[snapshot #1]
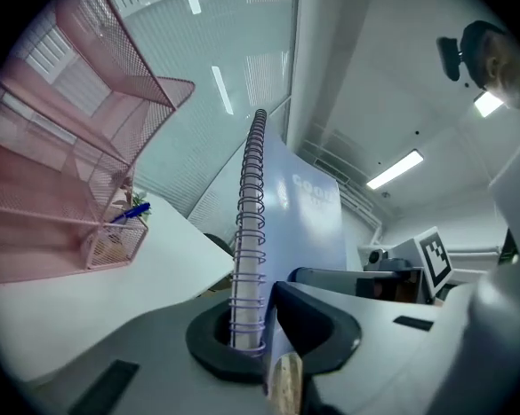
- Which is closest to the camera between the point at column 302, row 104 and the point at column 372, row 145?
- The point at column 302, row 104
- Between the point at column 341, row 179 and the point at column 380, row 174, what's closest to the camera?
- The point at column 380, row 174
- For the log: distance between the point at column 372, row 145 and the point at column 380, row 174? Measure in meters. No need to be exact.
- 0.6m
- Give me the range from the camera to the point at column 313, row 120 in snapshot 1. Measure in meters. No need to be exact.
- 2.4m
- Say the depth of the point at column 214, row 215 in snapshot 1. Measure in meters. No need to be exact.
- 1.5m
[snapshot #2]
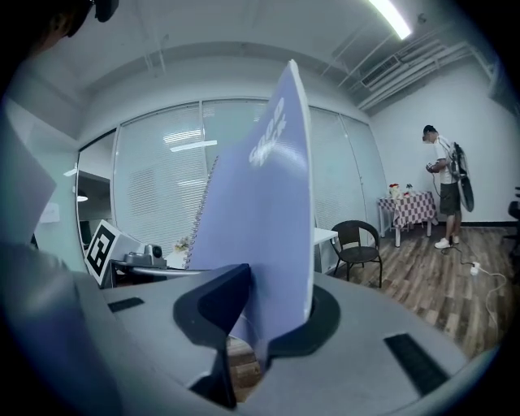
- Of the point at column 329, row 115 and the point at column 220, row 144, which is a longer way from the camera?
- The point at column 329, row 115
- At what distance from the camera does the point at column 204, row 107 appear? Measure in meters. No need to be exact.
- 1.1m
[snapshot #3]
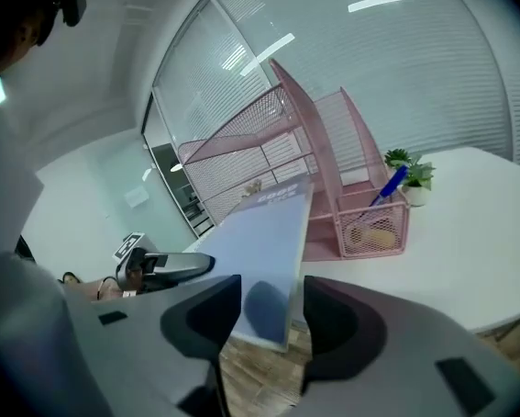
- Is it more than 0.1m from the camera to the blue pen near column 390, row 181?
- Yes
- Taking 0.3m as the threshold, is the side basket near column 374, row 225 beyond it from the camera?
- No
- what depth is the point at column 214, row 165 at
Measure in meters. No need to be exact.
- 1.0m
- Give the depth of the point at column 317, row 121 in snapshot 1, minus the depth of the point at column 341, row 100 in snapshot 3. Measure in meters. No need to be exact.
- 1.9m
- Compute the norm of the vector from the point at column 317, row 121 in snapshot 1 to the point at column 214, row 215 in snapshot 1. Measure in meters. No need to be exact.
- 2.6m
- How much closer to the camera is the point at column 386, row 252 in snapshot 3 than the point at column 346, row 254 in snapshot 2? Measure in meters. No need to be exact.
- 0.9m
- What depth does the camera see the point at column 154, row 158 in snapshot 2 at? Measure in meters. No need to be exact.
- 1.0m
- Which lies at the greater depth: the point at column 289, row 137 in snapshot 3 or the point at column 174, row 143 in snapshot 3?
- The point at column 174, row 143 in snapshot 3
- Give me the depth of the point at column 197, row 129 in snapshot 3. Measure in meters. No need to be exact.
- 1.0m
